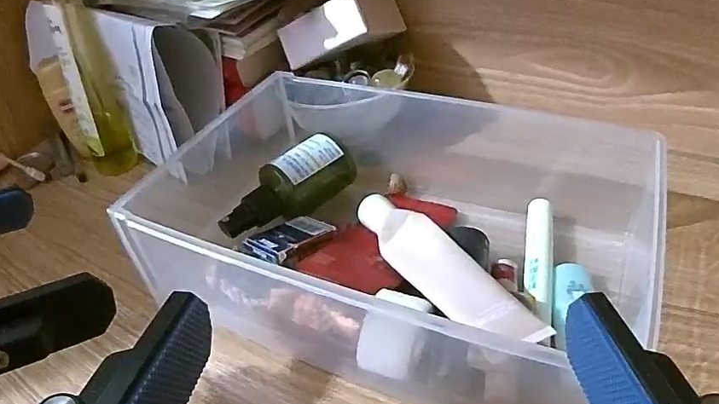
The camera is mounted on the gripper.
Q1. How wide does the hand have to open to take the dark green bottle?
a. 0.059 metres
b. 0.039 metres
A1. b

Q2. Work out how long the dark green bottle is.
a. 0.046 metres
b. 0.094 metres
A2. b

Q3. What's the distance to the dark green bottle from the camera position?
a. 0.328 metres
b. 0.233 metres
c. 0.462 metres
d. 0.652 metres
A3. a

